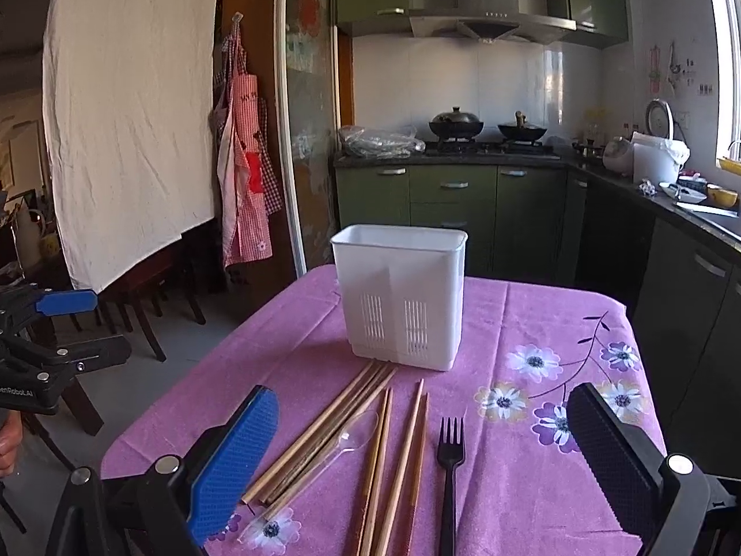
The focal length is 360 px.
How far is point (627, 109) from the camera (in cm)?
169.6
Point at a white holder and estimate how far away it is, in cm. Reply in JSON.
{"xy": [401, 299], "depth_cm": 38.6}
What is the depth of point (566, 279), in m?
1.882
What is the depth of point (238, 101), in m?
1.116
